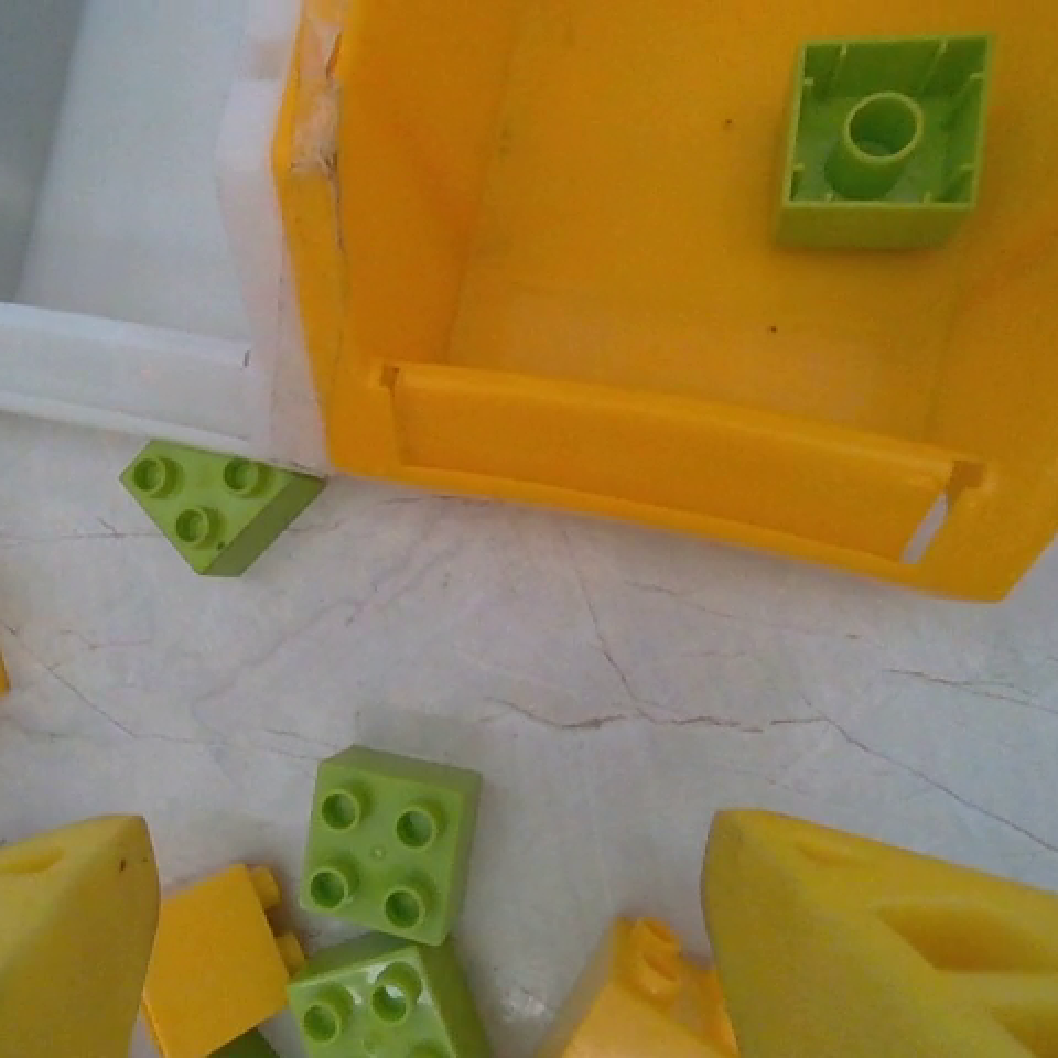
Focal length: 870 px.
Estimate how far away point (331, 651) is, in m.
0.203
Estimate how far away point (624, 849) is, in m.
0.182
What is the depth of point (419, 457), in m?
0.162
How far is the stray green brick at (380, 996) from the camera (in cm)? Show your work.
True size ≈ 3.8 cm
Edge pixels: (289, 996), (470, 996)
Apparent size = 470 - 289 = 181 px
Depth = focal length * true size / apparent size = 870 * 3.8 / 181 = 18.3 cm
